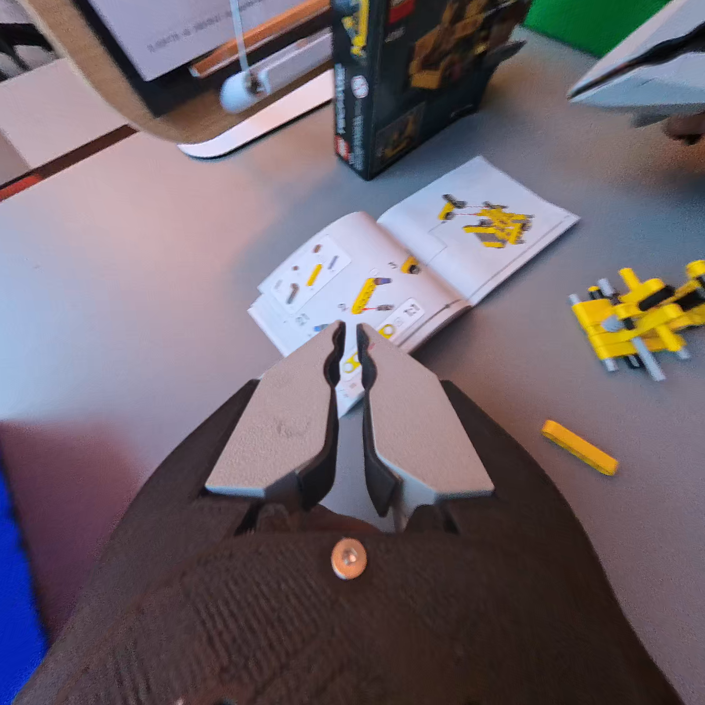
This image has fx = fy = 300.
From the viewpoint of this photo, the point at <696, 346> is 7.6 in away.
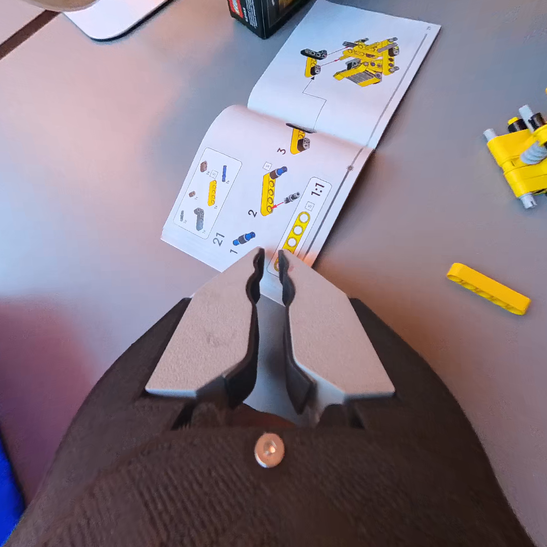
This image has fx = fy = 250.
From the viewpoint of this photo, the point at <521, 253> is 5.6 in away.
